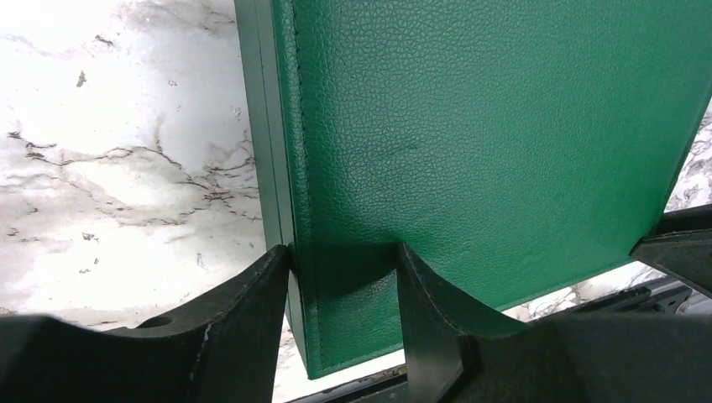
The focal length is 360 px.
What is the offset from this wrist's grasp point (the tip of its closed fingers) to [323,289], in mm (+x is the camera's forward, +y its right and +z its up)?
(-8, -7, -13)

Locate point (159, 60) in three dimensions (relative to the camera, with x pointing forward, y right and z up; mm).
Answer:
(161, -89, 65)

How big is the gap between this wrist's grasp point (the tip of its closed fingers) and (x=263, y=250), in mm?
89

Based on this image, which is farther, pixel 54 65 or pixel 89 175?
pixel 89 175

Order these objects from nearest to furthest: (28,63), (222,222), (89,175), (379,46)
(379,46) < (28,63) < (89,175) < (222,222)

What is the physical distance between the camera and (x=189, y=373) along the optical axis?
0.190ft

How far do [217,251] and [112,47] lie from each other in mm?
112

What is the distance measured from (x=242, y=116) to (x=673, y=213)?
0.871 feet

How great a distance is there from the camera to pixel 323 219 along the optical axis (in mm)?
129

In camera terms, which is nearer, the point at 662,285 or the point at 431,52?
the point at 431,52

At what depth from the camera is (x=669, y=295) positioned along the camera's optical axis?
1.590 feet

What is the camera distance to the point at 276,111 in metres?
0.12

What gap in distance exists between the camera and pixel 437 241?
15.6 cm

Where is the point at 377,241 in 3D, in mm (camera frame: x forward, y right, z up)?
(142, 7, -14)

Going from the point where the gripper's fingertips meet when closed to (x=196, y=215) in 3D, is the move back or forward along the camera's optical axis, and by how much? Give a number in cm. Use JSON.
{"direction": "forward", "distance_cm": 4.7}

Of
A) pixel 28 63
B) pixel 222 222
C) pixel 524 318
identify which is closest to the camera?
pixel 28 63

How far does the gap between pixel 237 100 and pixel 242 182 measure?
4.4 centimetres

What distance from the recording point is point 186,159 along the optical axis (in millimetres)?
182

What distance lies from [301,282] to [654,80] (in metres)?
0.19

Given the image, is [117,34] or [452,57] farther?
[117,34]

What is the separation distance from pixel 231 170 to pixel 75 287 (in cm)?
10.0

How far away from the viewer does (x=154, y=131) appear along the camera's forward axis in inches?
6.75

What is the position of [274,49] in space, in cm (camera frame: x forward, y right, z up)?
(10.5, -2.5, 4.6)

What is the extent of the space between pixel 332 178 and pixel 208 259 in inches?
4.83

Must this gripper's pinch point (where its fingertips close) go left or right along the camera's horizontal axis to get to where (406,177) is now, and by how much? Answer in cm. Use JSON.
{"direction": "right", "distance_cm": 2.5}

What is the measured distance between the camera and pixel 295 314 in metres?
0.15

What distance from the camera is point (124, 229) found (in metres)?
0.18
